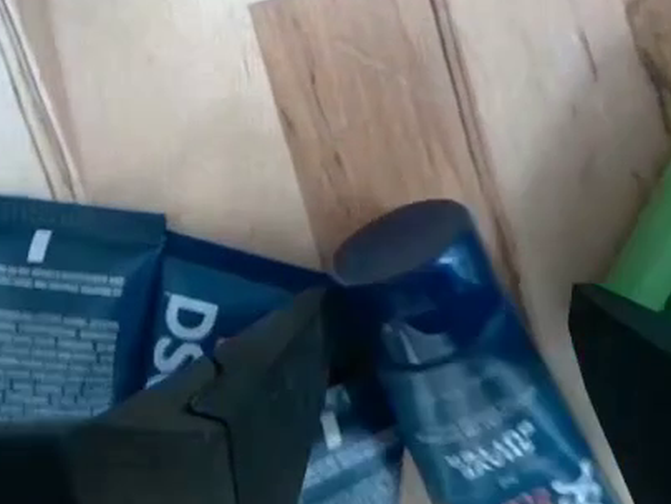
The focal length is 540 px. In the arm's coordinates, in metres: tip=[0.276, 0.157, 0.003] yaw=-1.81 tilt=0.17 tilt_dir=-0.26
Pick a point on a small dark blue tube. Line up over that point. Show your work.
Small dark blue tube: at (448, 345)
Where the gripper would land: (462, 303)
Offset right in the image ~ -0.003 m
Offset up in the image ~ -0.003 m
Image right, in the arm's axes = (cos(yaw), sin(yaw)) = (cos(-1.81), sin(-1.81)) = (-0.237, -0.972)
Image up, in the arm's axes = (-sin(yaw), cos(yaw)) = (0.972, -0.237)
Move = offset right * image right + offset up * image up = -0.003 * (-0.237, -0.972) + (-0.003) * (0.972, -0.237) = (-0.002, 0.004) m
Goal = tip + move = (0.276, 0.157) + (-0.002, 0.004) = (0.274, 0.161) m
Length of the move = sqrt((-0.002)**2 + 0.004**2) = 0.004 m
Lined up already (within 0.02 m)? 0.004 < 0.02, so yes
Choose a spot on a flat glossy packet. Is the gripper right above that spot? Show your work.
Flat glossy packet: at (43, 302)
Where the gripper would land: (462, 303)
Offset right in the image ~ -0.084 m
Offset up in the image ~ 0.001 m
Image right, in the arm's axes = (cos(yaw), sin(yaw)) = (cos(-1.81), sin(-1.81)) = (-0.237, -0.972)
Image up, in the arm's axes = (-sin(yaw), cos(yaw)) = (0.972, -0.237)
Move = offset right * image right + offset up * image up = -0.084 * (-0.237, -0.972) + 0.001 * (0.972, -0.237) = (0.021, 0.081) m
Goal = tip + move = (0.276, 0.157) + (0.021, 0.081) = (0.297, 0.238) m
Length of the move = sqrt(0.021**2 + 0.081**2) = 0.084 m
Lined up (within 0.02 m)? 0.084 >= 0.02, so no
